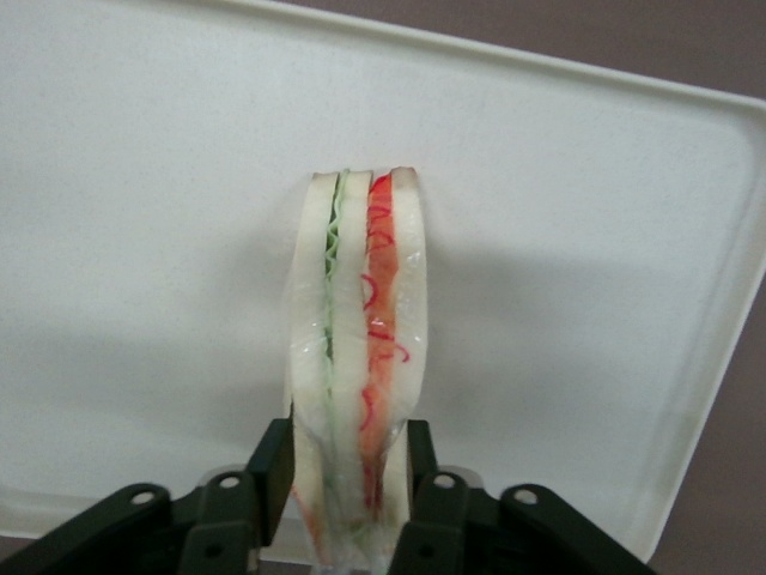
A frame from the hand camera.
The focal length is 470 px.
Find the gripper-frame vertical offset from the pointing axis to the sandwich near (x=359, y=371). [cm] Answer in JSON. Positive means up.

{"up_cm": 3.0}

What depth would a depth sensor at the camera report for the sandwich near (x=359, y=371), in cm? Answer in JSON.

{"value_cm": 14.8}

